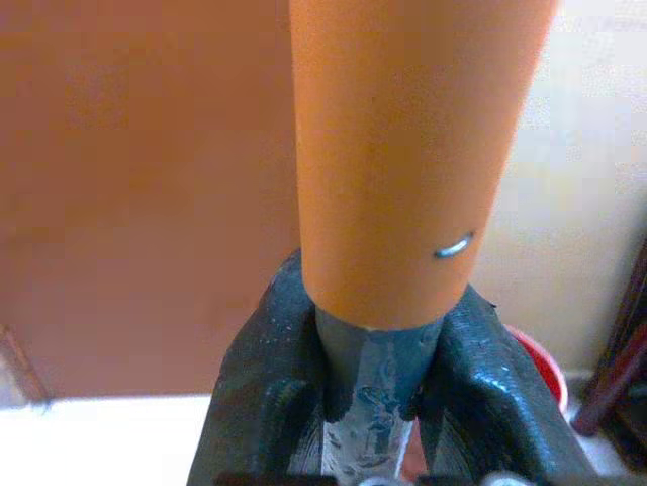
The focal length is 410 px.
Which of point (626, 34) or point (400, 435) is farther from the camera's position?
point (626, 34)

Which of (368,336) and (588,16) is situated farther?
(588,16)

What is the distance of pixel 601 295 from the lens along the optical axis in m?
0.91

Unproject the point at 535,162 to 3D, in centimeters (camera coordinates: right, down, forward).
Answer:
(36.1, -13.8, 71.5)

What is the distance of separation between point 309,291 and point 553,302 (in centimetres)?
102.4

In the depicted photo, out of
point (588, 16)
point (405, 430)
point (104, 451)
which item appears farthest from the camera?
point (104, 451)

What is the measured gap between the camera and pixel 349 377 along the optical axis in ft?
0.22

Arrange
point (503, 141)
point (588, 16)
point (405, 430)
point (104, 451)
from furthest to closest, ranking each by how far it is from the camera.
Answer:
point (104, 451) → point (588, 16) → point (405, 430) → point (503, 141)

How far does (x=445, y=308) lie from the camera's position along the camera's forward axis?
6.2 centimetres

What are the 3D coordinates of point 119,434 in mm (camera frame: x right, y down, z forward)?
(-452, 419, 889)

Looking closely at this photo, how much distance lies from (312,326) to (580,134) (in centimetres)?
77.7

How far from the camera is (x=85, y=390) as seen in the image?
96.4cm

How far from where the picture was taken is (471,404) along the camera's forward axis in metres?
0.06

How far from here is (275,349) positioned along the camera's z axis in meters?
0.06

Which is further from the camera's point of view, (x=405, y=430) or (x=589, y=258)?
(x=589, y=258)

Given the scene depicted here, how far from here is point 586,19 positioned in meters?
0.58

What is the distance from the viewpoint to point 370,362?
0.07 metres

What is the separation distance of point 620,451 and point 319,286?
3.894ft

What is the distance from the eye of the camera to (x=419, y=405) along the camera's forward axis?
7.5cm

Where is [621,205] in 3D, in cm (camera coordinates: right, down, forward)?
(56.5, -7.1, 79.0)

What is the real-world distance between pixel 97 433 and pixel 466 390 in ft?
3.46

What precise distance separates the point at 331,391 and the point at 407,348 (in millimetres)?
17
